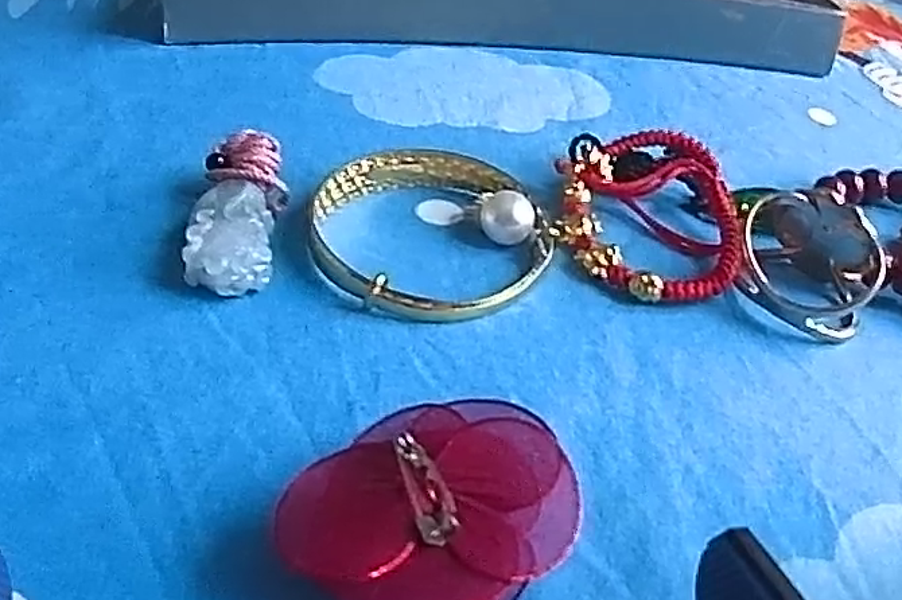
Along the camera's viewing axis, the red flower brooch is 12 cm out.
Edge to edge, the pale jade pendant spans 2 cm.
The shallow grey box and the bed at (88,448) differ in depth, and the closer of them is the bed.
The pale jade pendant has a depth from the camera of 19 cm.
